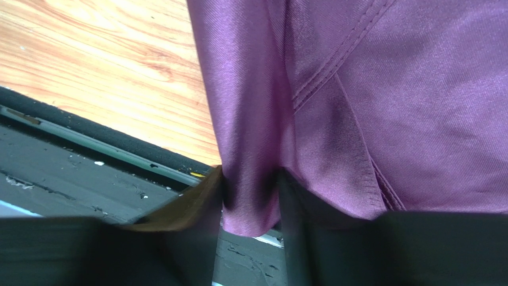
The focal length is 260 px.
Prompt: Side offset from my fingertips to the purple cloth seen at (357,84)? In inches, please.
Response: Right 2 in.

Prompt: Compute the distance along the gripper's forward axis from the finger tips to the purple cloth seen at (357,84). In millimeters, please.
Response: About 16 mm.

